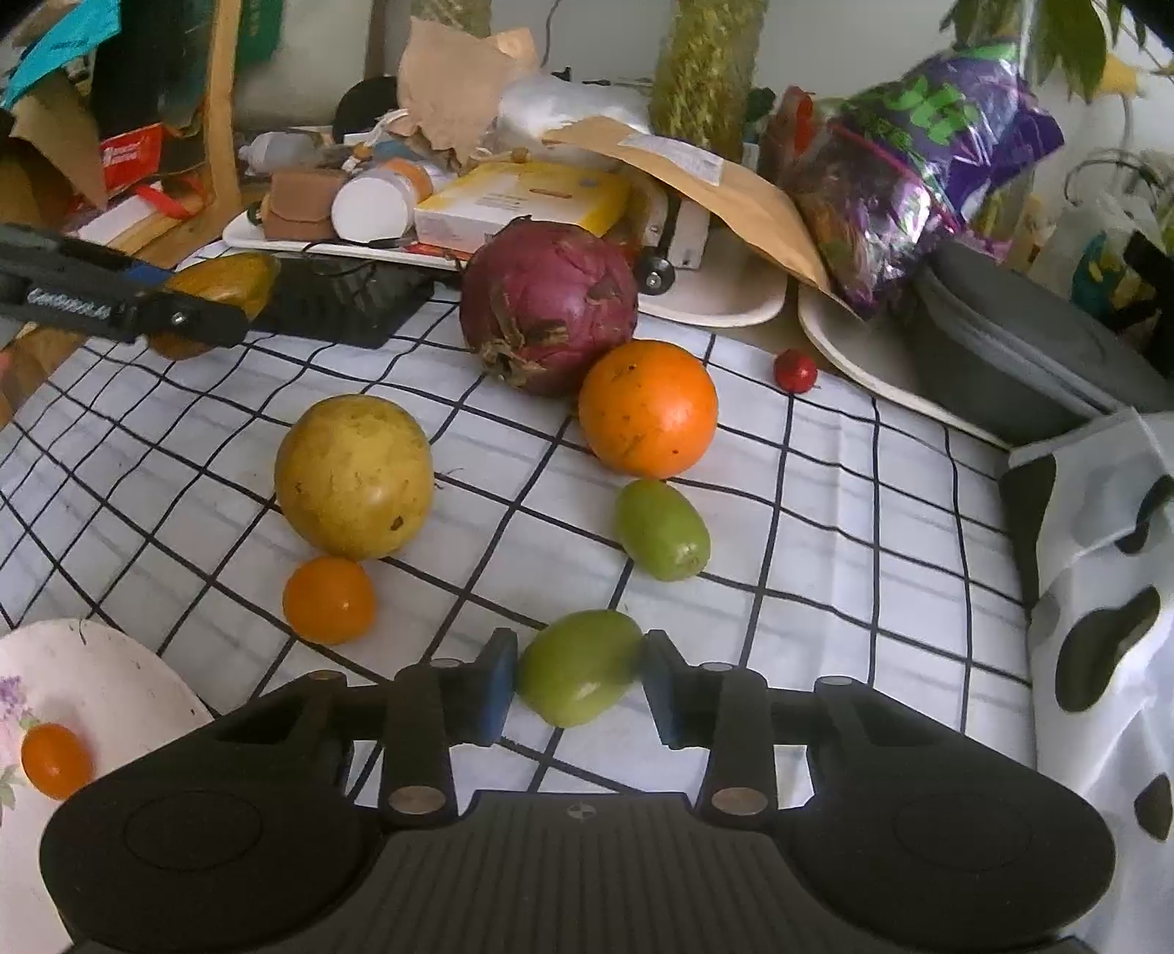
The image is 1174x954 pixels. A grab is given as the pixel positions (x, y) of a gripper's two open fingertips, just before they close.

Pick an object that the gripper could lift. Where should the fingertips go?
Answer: [[253, 520], [478, 492]]

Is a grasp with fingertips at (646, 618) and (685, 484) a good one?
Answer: Yes

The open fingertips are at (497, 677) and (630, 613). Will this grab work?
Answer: No

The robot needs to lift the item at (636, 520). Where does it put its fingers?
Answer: [[599, 568], [710, 520]]

